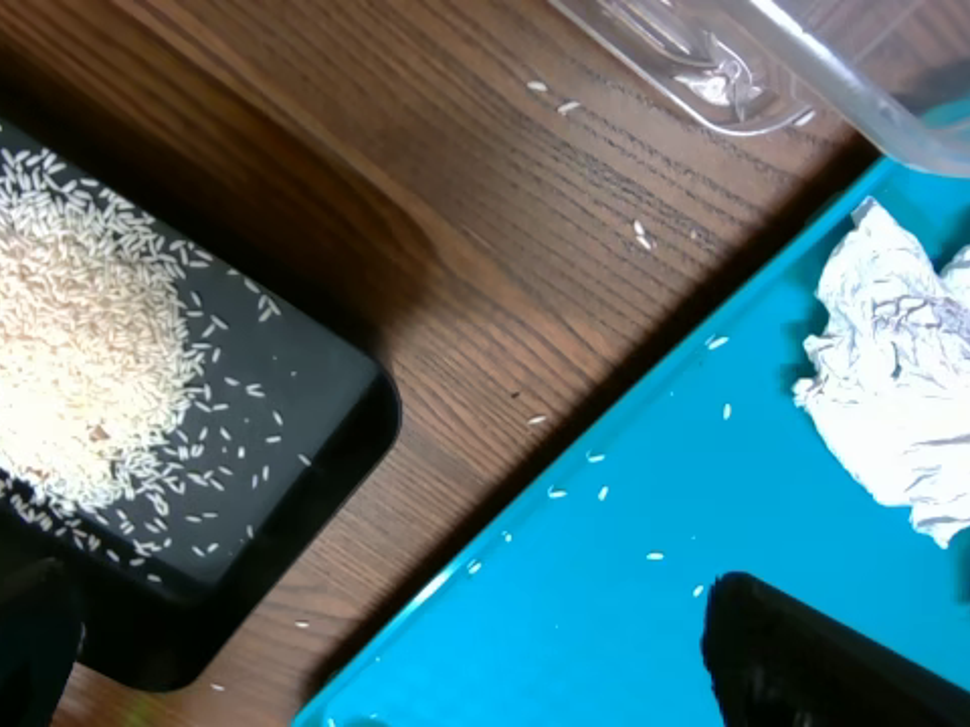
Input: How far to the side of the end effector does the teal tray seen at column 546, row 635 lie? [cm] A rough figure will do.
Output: Around 7cm to the right.
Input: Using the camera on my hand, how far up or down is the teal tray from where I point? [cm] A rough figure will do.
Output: Approximately 16cm down.
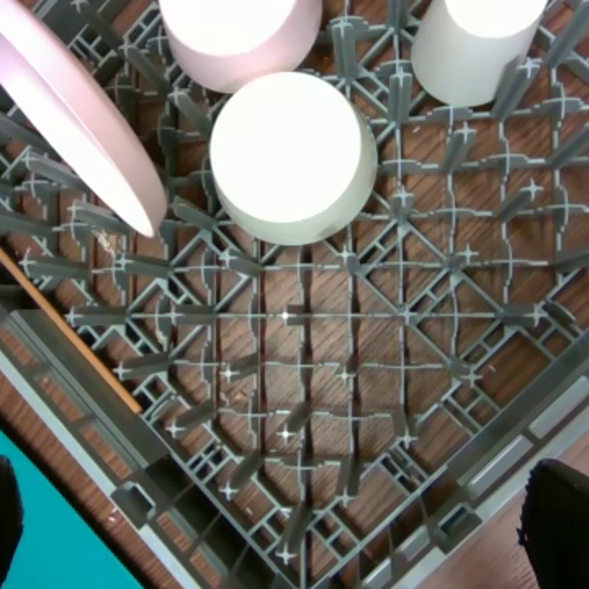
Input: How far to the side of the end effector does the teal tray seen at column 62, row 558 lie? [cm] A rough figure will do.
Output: Around 18cm to the left.
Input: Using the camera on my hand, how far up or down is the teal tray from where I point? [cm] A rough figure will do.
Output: Approximately 33cm down.
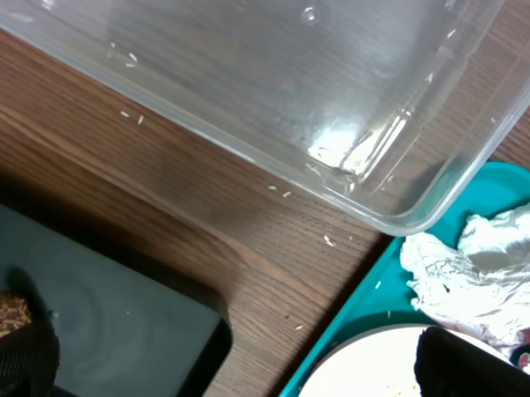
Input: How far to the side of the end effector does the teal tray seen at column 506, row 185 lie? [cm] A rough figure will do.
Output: Around 19cm to the right.
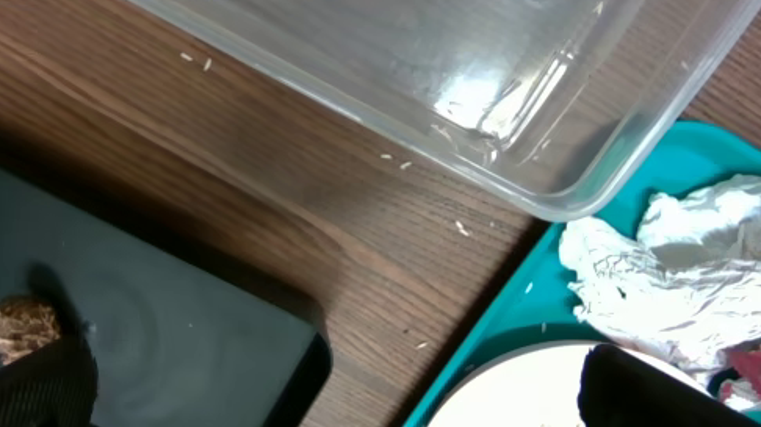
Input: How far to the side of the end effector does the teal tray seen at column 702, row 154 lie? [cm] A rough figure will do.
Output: Around 19cm to the right.
